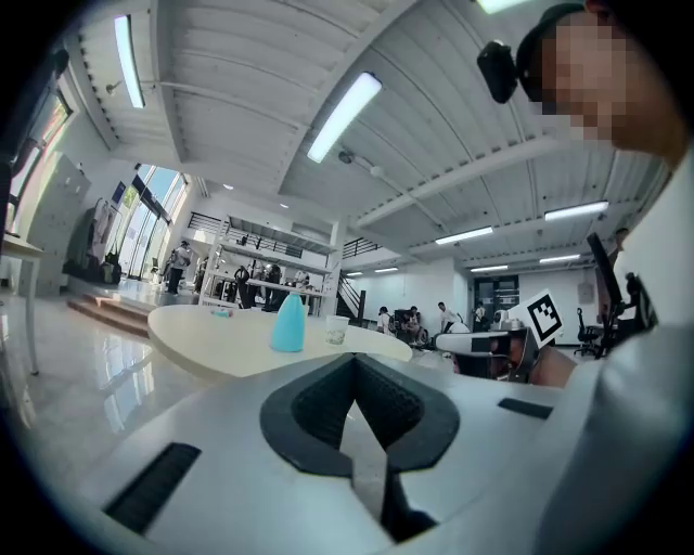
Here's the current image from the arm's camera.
| point (393, 235) z-depth | 436 centimetres |
| point (496, 213) distance from viewpoint | 244 centimetres |
| point (273, 163) vs point (265, 178) nearer | Point (273, 163) |
